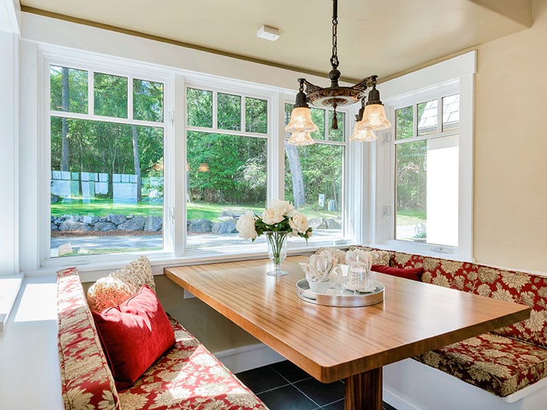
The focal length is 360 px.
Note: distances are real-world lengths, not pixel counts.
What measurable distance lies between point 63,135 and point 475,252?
298cm

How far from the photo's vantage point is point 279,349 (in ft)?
4.08

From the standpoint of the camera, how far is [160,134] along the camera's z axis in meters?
2.71

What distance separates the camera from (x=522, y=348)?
1.96m

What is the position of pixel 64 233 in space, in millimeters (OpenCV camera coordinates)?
(-1360, 189, 2393)

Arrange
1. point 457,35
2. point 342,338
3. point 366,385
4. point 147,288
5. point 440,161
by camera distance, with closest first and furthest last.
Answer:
point 342,338, point 366,385, point 147,288, point 457,35, point 440,161

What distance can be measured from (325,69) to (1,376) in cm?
304

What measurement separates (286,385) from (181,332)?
93 centimetres

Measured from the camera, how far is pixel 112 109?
99.4 inches

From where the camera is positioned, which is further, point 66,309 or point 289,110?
point 289,110

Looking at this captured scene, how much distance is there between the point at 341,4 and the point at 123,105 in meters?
1.59

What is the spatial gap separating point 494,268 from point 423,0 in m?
1.66

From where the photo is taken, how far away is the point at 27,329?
4.38ft

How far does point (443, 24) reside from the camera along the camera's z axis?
2.31m

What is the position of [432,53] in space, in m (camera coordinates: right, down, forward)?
(1.23, -1.18, 2.80)

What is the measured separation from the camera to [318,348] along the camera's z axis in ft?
3.83

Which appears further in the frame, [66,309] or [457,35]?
[457,35]

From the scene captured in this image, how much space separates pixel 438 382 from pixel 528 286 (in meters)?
0.75

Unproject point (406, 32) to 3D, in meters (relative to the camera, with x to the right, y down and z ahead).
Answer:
(0.90, -1.16, 2.44)

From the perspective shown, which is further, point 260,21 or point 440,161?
point 440,161

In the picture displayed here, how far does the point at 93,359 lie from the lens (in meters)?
0.93

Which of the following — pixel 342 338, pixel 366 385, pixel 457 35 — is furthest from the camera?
pixel 457 35

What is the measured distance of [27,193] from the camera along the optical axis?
220cm
